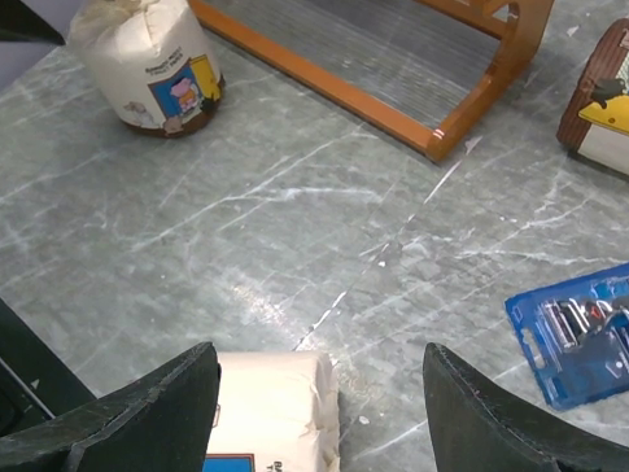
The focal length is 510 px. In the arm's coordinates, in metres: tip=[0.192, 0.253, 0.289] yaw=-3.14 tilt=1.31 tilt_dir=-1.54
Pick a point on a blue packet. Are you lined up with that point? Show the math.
Blue packet: pixel (605, 333)
Going straight down, the gripper lands at: (374, 466)
Error right in the picture ~ 0.192 m
Error up in the picture ~ 0.100 m
Picture right, in the arm's axes = (cos(yaw), sin(yaw)) = (cos(-3.14), sin(-3.14)) = (-1.000, -0.002)
Picture up, in the arm's axes = (-sin(yaw), cos(yaw)) = (0.002, -1.000)
Move = error right * picture right + error up * picture up = 0.192 * (-1.000, -0.002) + 0.100 * (0.002, -1.000) = (-0.192, -0.100) m
New position = tip + move = (0.192, 0.253) + (-0.192, -0.100) = (0.000, 0.153) m
Length of the move = sqrt((-0.192)**2 + (-0.100)**2) = 0.216 m
Lined up (within 0.02 m)? 0.216 >= 0.02, so no
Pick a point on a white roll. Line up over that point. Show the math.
White roll: pixel (270, 467)
Going straight down, the gripper lands at: (374, 466)
Error right in the picture ~ -0.057 m
Error up in the picture ~ -0.012 m
Picture right, in the arm's axes = (cos(yaw), sin(yaw)) = (cos(-3.14), sin(-3.14)) = (-1.000, -0.002)
Picture up, in the arm's axes = (-sin(yaw), cos(yaw)) = (0.002, -1.000)
Move = error right * picture right + error up * picture up = -0.057 * (-1.000, -0.002) + (-0.012) * (0.002, -1.000) = (0.057, 0.012) m
New position = tip + move = (0.192, 0.253) + (0.057, 0.012) = (0.249, 0.265) m
Length of the move = sqrt(0.057**2 + 0.012**2) = 0.058 m
Lined up to begin with (within 0.02 m)? 0.058 >= 0.02, so no
